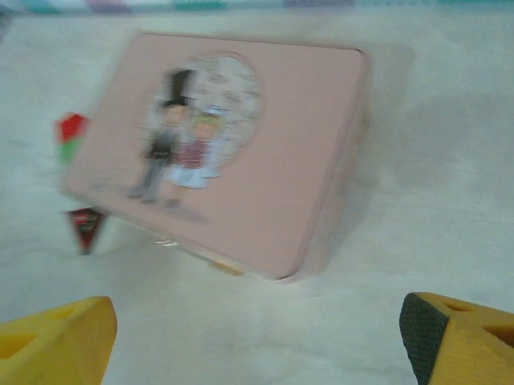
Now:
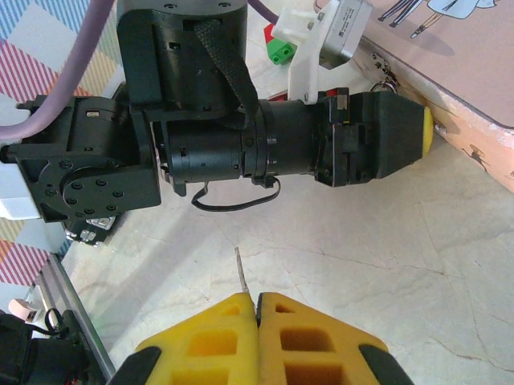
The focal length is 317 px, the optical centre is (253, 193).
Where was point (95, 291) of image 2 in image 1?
out of view
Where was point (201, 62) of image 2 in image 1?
moved
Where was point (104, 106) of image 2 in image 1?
moved
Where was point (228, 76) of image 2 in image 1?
moved
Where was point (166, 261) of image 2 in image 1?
out of view
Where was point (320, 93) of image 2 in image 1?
moved
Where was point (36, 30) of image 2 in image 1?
out of view
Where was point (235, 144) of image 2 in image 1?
moved
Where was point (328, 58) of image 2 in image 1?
moved
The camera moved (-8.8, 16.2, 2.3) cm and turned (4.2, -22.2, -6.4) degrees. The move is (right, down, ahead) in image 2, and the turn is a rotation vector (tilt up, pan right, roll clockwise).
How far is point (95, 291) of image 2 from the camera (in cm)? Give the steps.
Same point in image 1: out of view, so can't triangulate
Depth ≈ 51.6 cm
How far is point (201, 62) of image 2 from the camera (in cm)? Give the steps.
Same point in image 1: it moved, so can't triangulate
Depth ≈ 16.1 cm
